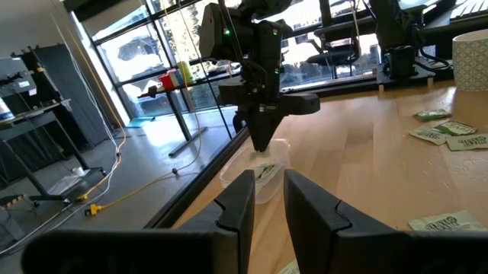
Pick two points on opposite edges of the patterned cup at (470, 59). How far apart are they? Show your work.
True span ≈ 12.0 cm
Edges: (470, 33), (470, 90)
Span in pixels = 90 − 33 = 57 px
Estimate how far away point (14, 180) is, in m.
2.852
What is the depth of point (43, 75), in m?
2.433
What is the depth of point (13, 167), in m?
2.736
